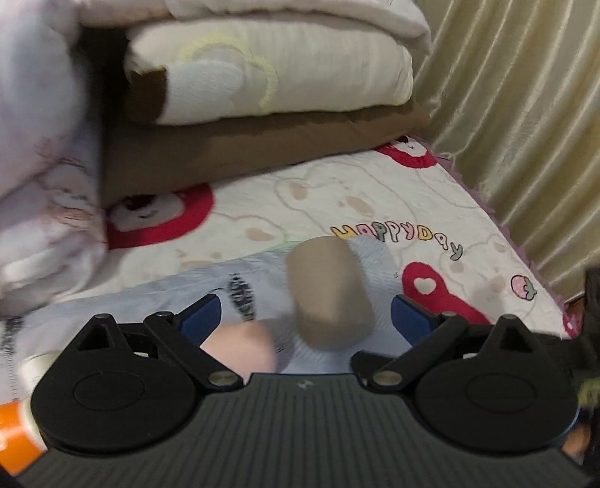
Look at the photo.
Q: The pink cup at (x=243, y=345) or the curtain at (x=525, y=113), farther from camera? Answer in a sentence.
A: Measured from the camera, the farther of the pink cup at (x=243, y=345) and the curtain at (x=525, y=113) is the curtain.
Q: Range to the point at (x=66, y=279)? Answer in a sentence.
A: Judging by eye, the point at (x=66, y=279) is 23.6 cm from the camera.
Q: Is the point at (x=243, y=347) less than 9 cm from the camera? Write 1 for yes and 0 for no.
A: 0
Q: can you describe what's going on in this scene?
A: a black two-fingered gripper is held over a bed with a cartoon-print sheet. a rounded taupe object and a pinkish one sit on a pale cloth in front of it, with folded bedding piled up behind. a shiny gold-beige curtain hangs on the right.
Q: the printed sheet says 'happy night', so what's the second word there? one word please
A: day
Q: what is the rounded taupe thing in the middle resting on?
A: it's on a pale bluish-gray cloth laid over the bed.
Q: Depth estimate for the taupe cup at (x=328, y=291), please. Answer in a sentence.
A: The range from the camera to the taupe cup at (x=328, y=291) is 25.7 cm.
